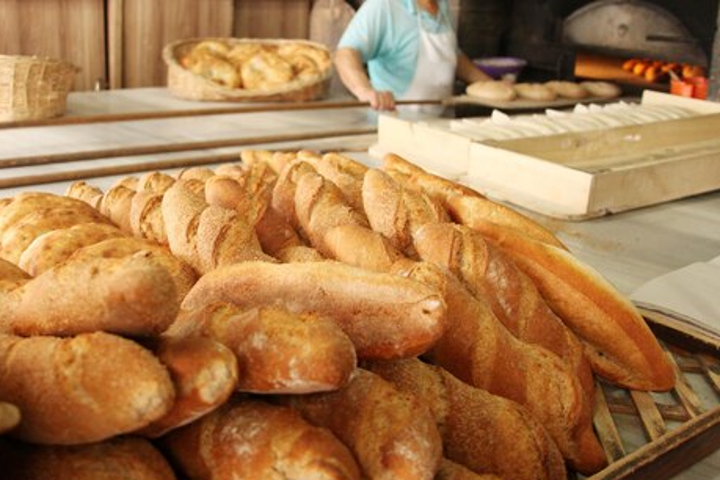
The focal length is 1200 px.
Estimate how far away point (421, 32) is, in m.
3.648
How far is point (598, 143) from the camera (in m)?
2.649
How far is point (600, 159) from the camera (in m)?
2.656
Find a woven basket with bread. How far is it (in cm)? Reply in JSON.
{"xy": [248, 69], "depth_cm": 374.5}
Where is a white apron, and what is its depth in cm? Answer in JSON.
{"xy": [433, 66], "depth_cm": 370.6}
